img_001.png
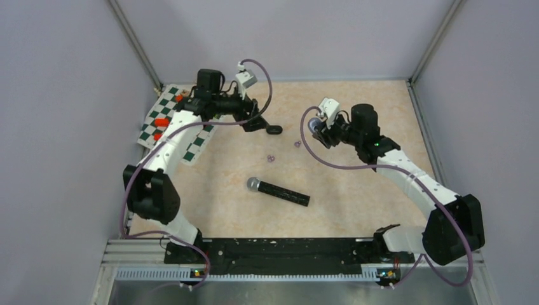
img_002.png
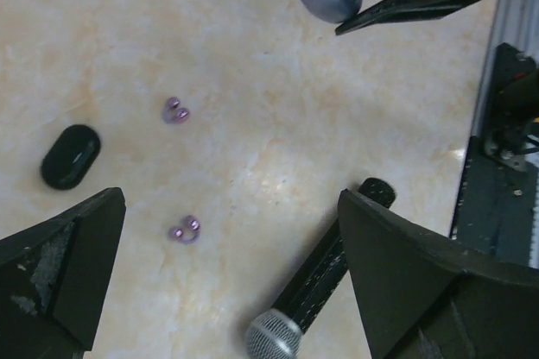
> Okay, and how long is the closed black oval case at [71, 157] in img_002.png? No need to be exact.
65 mm
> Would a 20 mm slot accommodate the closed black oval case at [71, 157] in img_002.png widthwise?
No
